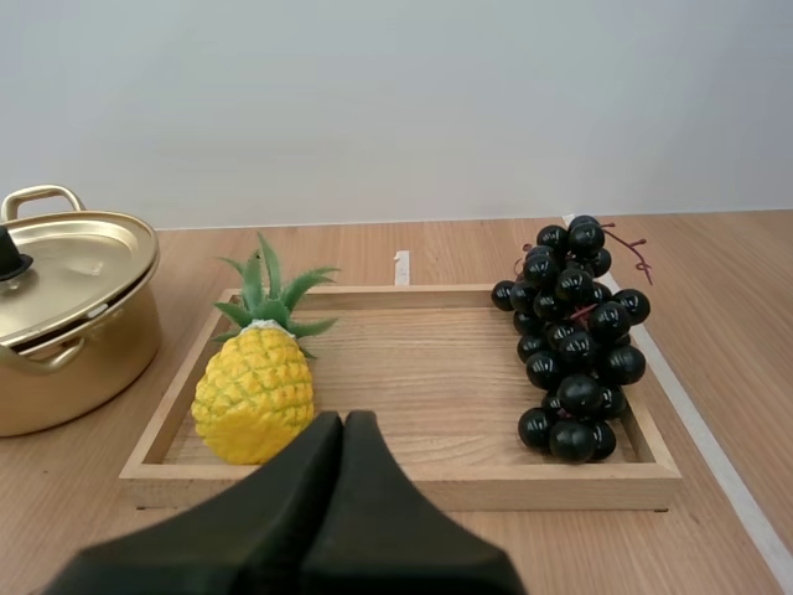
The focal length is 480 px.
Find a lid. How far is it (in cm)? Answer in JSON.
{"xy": [89, 254], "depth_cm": 30.9}
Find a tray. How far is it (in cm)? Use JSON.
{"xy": [425, 356], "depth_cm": 30.8}
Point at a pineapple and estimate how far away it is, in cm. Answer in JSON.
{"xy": [254, 393], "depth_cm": 21.4}
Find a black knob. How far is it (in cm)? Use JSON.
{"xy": [15, 263], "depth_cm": 28.1}
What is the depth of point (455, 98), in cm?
41.2
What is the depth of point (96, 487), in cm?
24.9
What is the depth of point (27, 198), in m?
0.356
